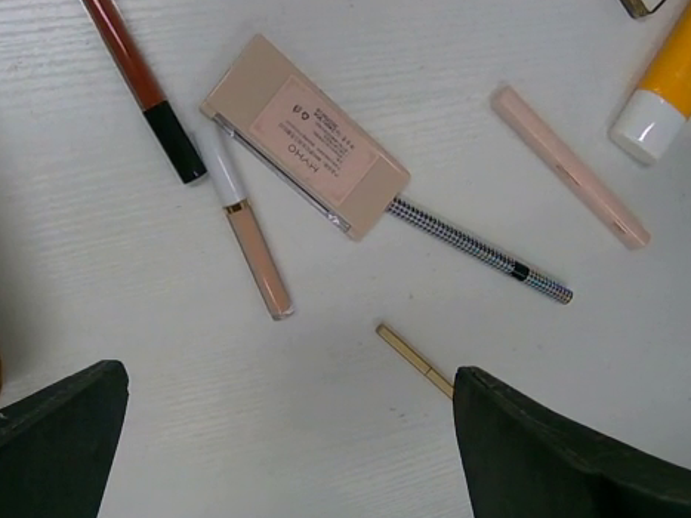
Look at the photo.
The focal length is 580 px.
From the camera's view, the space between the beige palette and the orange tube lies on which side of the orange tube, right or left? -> Left
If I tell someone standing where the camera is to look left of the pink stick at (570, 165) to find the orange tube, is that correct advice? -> No
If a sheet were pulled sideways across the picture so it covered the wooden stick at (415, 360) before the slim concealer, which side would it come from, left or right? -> Right
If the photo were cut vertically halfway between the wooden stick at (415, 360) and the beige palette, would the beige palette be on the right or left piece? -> Left
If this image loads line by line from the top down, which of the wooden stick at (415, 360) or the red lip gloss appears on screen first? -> The red lip gloss
